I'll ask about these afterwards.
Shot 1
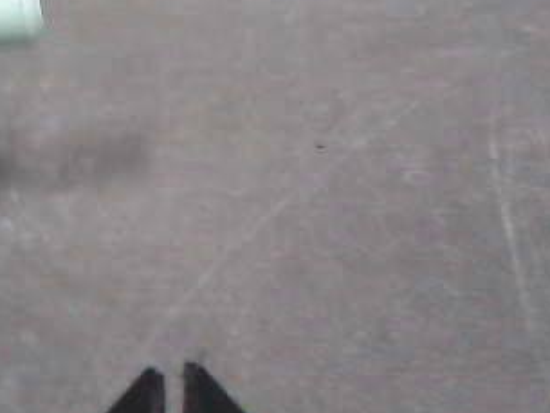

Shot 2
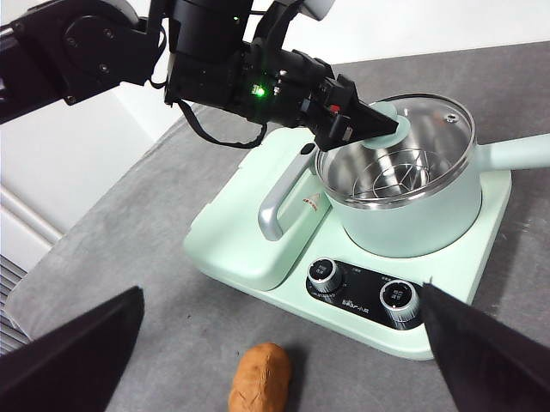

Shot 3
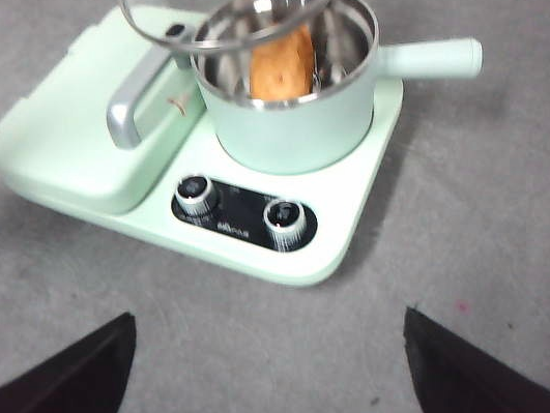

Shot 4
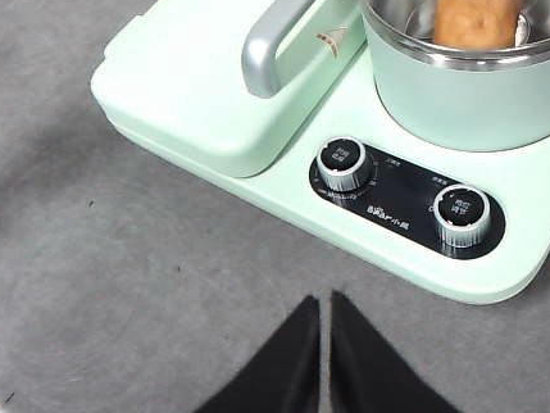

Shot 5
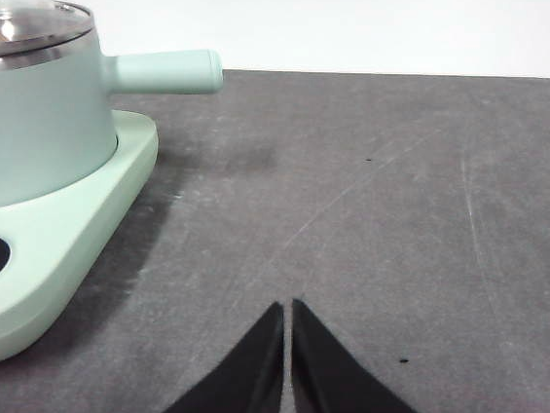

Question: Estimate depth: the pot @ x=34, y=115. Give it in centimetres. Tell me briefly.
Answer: Roughly 26.2 cm.

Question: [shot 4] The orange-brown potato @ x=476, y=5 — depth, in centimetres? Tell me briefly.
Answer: About 32.8 cm.

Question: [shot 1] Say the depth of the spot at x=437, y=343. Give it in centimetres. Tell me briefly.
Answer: I'd say 32.7 cm.

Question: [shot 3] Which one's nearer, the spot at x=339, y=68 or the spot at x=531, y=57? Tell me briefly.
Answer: The spot at x=339, y=68, by the look of it.

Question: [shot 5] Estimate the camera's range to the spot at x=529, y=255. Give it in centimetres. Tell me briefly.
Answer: Depth: 32.3 cm.

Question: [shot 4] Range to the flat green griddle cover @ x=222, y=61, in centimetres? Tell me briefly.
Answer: Close to 43.0 cm.

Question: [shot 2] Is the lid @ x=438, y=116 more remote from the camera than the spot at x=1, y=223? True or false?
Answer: False.

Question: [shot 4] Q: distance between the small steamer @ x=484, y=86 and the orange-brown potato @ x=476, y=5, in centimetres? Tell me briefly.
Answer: About 5.3 cm apart.

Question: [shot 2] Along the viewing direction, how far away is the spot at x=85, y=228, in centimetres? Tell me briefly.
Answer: The spot at x=85, y=228 sits about 86.7 cm away.

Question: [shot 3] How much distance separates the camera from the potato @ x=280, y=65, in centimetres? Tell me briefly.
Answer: 38.1 cm or so.

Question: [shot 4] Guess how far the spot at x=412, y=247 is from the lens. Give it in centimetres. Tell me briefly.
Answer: It's 35.2 cm away.

